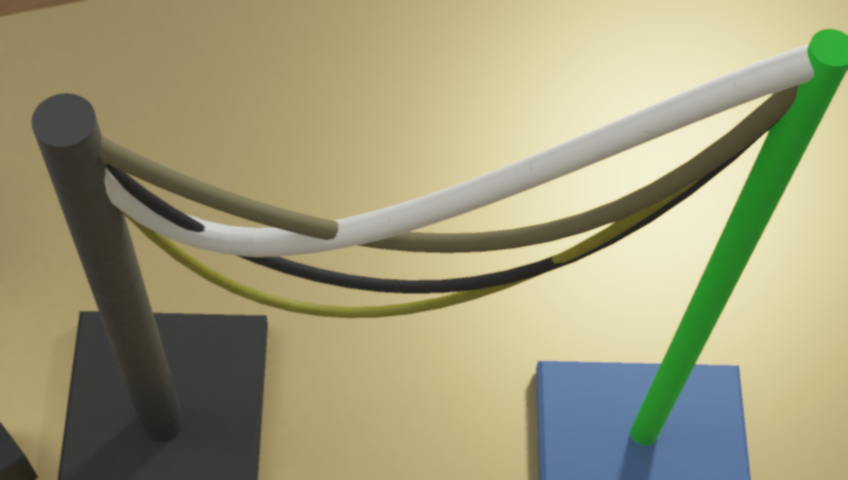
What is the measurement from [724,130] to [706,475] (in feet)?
0.683

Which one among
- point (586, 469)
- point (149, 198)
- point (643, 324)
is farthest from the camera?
point (643, 324)

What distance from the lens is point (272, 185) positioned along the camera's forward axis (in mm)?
781

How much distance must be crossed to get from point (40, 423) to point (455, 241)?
28.3 centimetres

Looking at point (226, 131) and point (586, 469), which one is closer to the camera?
point (586, 469)

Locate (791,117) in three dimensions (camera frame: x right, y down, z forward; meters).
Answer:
(0.114, -0.038, 0.451)

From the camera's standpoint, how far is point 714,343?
0.748m

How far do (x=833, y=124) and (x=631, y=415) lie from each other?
22.2cm

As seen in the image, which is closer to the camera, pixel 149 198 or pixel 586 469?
pixel 149 198

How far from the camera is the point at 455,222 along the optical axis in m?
0.775

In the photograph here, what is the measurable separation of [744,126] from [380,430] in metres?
0.312

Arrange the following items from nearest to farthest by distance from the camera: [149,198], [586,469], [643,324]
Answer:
[149,198] < [586,469] < [643,324]

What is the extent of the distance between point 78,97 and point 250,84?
345 mm

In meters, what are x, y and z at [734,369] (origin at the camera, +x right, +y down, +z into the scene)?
(0.154, 0.064, 0.725)

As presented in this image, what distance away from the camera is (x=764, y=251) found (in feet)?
2.539

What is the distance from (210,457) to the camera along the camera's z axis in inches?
27.25

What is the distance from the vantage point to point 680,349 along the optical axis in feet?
1.992

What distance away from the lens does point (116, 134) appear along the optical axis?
0.792m

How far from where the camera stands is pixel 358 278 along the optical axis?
56.3 centimetres

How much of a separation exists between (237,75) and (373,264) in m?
0.140

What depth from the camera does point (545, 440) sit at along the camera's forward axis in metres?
0.703

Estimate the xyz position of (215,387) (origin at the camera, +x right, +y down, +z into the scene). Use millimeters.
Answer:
(-101, 72, 709)

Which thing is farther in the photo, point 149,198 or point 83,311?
point 83,311
